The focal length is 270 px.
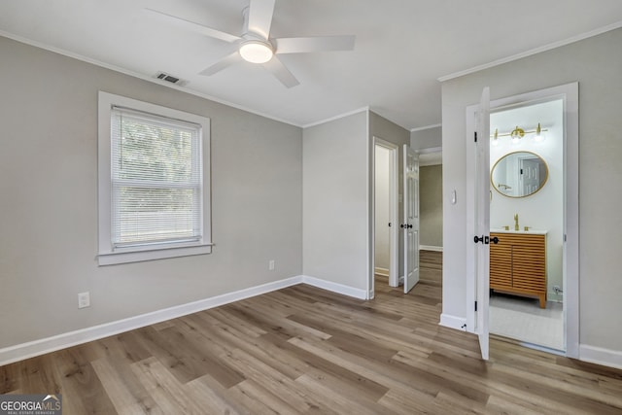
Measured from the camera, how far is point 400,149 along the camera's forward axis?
4305 millimetres

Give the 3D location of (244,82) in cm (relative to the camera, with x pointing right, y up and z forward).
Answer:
(-71, 133, 288)

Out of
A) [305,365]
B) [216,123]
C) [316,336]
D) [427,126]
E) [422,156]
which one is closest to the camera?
[305,365]

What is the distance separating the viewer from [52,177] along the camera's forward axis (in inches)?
90.3

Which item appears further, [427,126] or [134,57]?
[427,126]

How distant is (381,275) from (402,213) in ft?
4.27

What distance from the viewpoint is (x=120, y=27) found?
202cm

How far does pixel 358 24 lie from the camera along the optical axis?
1972mm

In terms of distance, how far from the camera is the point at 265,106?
3600 mm

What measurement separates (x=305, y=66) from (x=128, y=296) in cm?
282

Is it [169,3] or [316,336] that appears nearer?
[169,3]

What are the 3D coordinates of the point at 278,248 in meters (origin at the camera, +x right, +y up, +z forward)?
(-0.49, -0.61, 4.08)

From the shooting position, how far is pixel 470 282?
2.61 m

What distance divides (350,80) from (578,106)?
1.91m

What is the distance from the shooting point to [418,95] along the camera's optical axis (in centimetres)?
320

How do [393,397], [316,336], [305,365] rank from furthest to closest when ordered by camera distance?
[316,336], [305,365], [393,397]

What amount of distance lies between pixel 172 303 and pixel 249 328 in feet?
3.09

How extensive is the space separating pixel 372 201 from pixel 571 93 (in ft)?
7.01

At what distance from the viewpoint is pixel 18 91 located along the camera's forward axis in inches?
84.9

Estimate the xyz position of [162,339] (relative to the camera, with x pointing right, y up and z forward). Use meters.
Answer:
(-1.36, -1.22, 2.50)

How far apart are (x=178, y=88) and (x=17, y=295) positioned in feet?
7.72

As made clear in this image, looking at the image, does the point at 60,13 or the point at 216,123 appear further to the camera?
the point at 216,123

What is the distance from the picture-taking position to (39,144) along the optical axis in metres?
2.23
